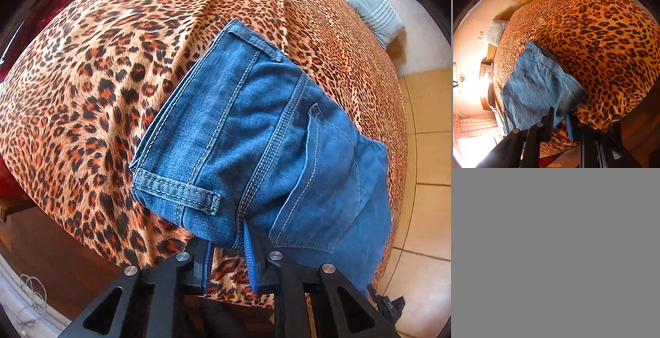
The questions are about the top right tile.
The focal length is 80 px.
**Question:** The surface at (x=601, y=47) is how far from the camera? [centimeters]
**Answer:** 9.5

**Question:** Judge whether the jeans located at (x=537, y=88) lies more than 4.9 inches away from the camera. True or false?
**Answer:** True.

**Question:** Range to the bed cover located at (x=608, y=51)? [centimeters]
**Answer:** 8.9

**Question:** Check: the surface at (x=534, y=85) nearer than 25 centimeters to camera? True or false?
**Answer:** True.

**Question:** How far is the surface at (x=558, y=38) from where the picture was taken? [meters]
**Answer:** 0.140

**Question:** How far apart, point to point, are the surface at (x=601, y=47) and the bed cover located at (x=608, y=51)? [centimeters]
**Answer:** 1.2

